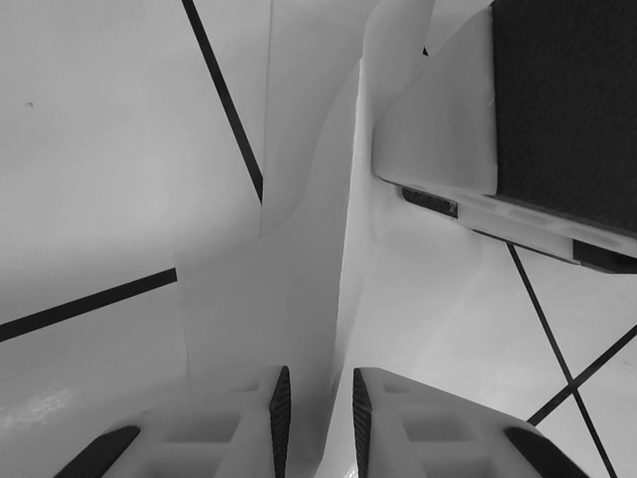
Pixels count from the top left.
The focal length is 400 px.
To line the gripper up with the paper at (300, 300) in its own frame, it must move 0.001 metres up.
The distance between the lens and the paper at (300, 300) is 0.123 metres.
